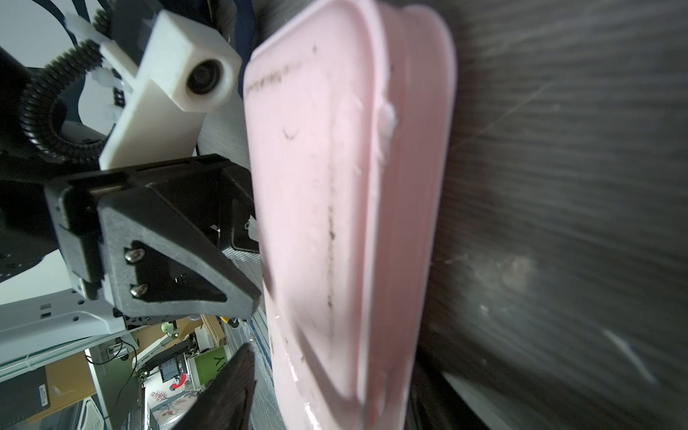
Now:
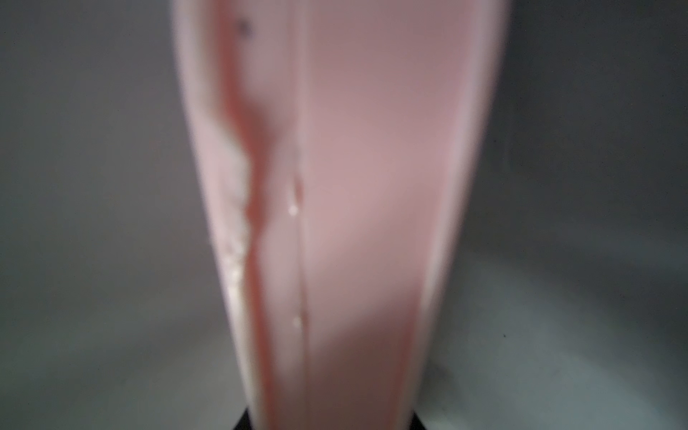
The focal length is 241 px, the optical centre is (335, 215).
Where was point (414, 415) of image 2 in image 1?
on the gripper
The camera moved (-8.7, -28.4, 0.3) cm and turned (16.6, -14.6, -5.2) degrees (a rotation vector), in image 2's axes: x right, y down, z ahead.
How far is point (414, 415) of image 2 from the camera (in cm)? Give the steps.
Match in image 1: it moves with the camera, so can't triangulate
Depth ≈ 6.1 cm
